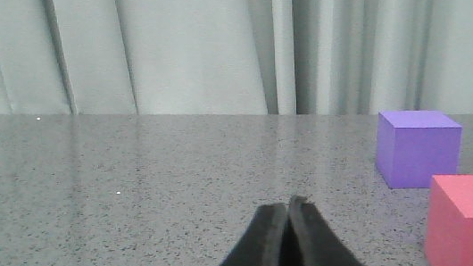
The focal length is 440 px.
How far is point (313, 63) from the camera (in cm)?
68.1
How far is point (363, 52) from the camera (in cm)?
68.8
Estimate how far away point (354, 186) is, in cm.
41.6
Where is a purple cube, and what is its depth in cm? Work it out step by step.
Position in the image: (419, 144)
Edges: (377, 149), (459, 149)
Size in pixels = 459 − 377 = 82 px
True size ≈ 7.9 cm
Distance = focal length × true size / size in pixels = 440 × 7.9 / 82 = 42.4 cm
